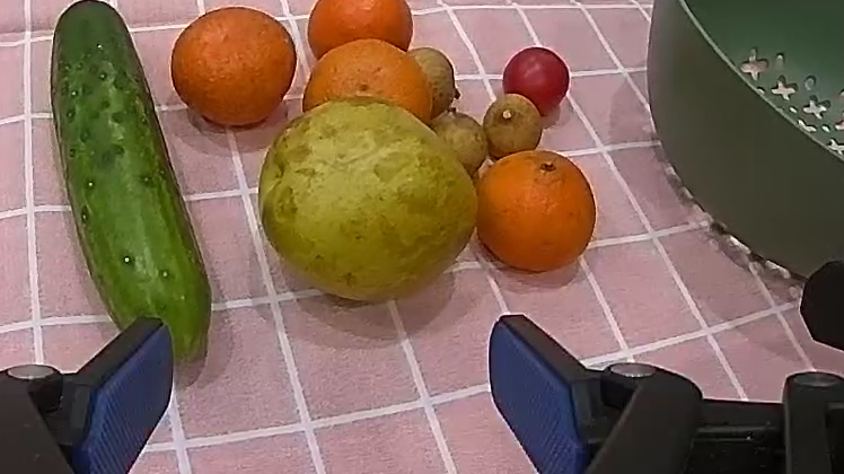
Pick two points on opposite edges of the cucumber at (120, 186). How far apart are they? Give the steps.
Actual span ≈ 3.3 cm
Opposite edges: (69, 203), (175, 170)
Span in the image = √((175 − 69)² + (203 − 170)²) = 111 px
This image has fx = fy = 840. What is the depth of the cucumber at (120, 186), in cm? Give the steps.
Depth = focal length × actual span ÷ span in the image = 840 × 3.3 ÷ 111 = 25.0 cm
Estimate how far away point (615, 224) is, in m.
0.305
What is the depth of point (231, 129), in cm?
30.9
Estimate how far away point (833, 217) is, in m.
0.245
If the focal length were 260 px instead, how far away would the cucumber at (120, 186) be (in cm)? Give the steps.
Depth = focal length × actual span ÷ span in the image = 260 × 3.3 ÷ 111 = 7.7 cm
